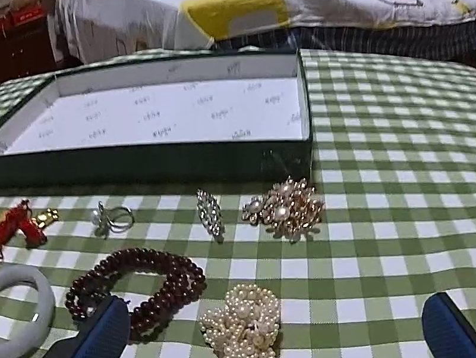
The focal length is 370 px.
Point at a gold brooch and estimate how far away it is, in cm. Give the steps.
Location: (289, 209)
Edges: (271, 189), (299, 238)
Size in the image = sqrt((299 - 271)^2 + (238 - 189)^2) = 56 px
Actual size ≈ 3.7 cm
Distance = focal length * actual size / size in the image = 370 * 3.7 / 56 = 24.4 cm
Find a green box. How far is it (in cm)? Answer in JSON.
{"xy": [262, 142], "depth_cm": 23.9}
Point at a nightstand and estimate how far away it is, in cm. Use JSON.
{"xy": [18, 50], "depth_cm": 164.7}
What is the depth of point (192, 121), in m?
0.34
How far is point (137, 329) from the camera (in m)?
0.16
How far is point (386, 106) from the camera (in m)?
0.36
